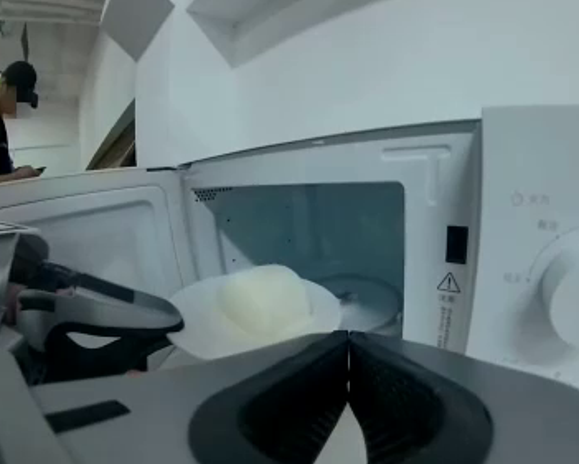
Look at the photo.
> Where in the image do you see a plate, and how far from the camera (in millimeters)? Answer skip if you can't see it.
[203, 331], 184 mm
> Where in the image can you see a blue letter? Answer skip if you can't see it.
skip
